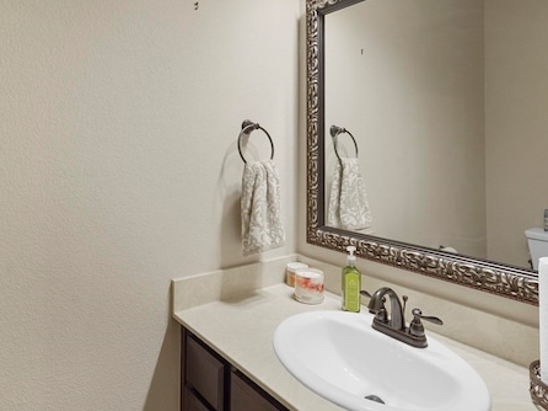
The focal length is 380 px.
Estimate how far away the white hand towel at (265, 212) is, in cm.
136.6
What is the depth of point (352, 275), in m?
1.241
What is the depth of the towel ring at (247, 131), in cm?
145.0
